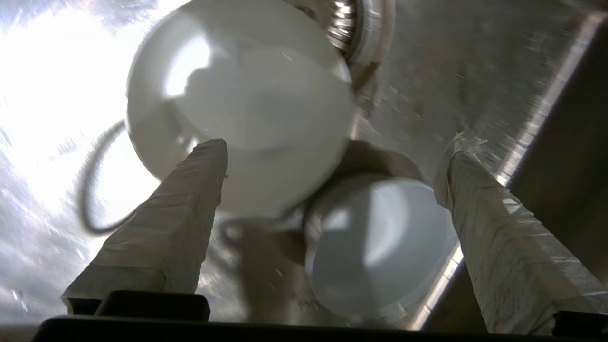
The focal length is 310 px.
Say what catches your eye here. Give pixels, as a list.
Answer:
- drain (365, 28)

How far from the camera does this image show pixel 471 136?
0.286 m

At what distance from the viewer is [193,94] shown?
0.711 ft

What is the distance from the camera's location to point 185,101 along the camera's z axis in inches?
8.53
